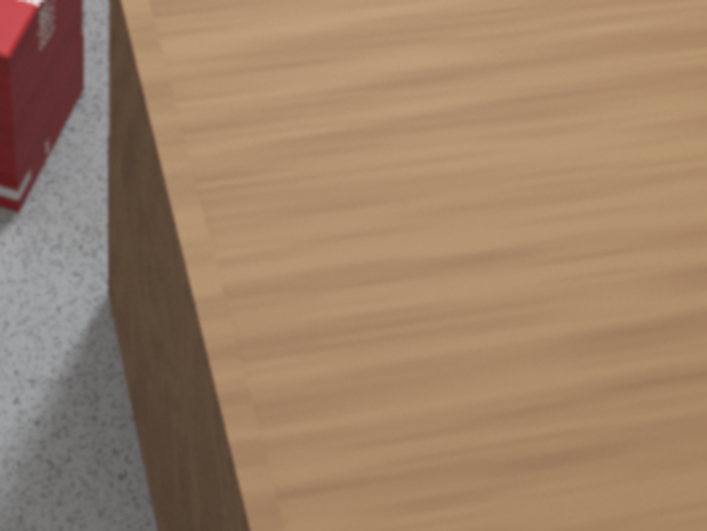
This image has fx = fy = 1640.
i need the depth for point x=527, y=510 34 cm
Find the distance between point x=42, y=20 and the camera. 51 cm
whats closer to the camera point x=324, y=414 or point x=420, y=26 point x=324, y=414
